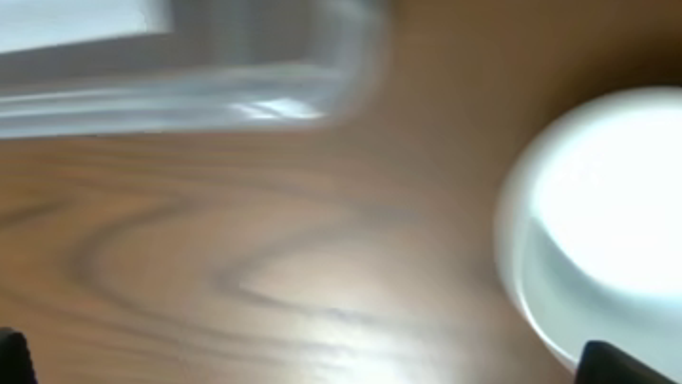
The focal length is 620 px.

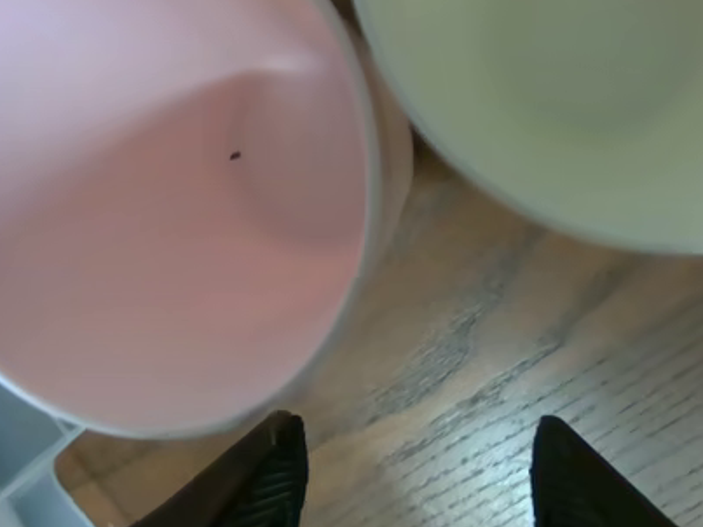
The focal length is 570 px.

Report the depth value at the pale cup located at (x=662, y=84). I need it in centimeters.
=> Looks like 12.9 centimetres.
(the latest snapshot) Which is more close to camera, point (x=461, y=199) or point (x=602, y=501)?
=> Point (x=602, y=501), I think.
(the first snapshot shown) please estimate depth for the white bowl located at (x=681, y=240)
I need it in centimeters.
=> Approximately 29.3 centimetres.
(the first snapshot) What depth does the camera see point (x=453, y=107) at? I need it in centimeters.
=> Estimated at 30.2 centimetres.
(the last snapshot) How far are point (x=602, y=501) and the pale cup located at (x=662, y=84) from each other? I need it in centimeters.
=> Approximately 10.7 centimetres.
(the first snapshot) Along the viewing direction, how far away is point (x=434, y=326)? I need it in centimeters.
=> Somewhere near 32.5 centimetres.
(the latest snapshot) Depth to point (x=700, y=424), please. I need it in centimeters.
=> Depth: 14.4 centimetres.
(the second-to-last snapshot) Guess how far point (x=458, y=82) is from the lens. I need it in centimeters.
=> 29.9 centimetres or so.
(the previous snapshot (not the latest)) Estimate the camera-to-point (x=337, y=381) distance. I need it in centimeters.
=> Looks like 34.2 centimetres.
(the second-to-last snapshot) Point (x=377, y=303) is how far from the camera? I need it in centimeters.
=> Its depth is about 32.9 centimetres.
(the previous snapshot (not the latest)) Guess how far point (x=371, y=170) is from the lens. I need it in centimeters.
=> 31.6 centimetres from the camera.
